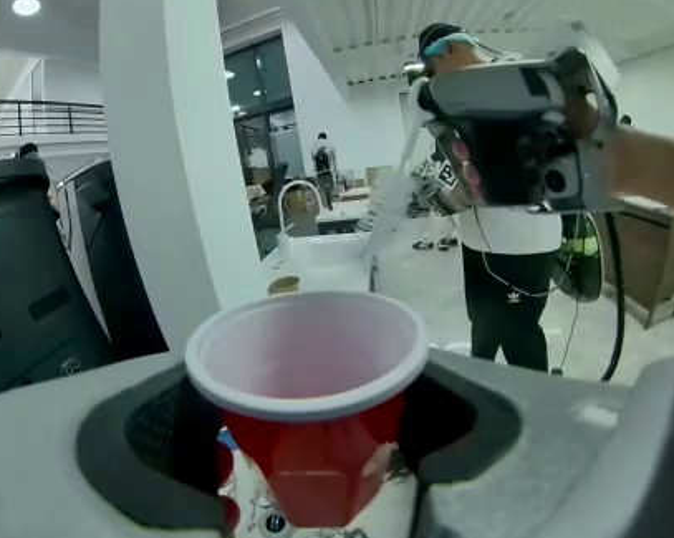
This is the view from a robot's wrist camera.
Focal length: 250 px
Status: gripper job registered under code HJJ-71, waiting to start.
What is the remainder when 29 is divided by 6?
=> The remainder is 5, because 6 times 4 is 24 and 29 minus 24 is 5.
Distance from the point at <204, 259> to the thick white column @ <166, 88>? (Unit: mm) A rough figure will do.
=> 341
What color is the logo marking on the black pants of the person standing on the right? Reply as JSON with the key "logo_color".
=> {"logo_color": "white"}
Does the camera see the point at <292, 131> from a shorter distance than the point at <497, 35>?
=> Nope.
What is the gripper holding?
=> A red cup with a white rim
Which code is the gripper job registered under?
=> The gripper job is registered under code HJJ-71.
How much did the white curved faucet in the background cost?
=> I can't tell the faucet's price from a photo.
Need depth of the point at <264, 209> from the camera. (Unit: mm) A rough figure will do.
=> 2697
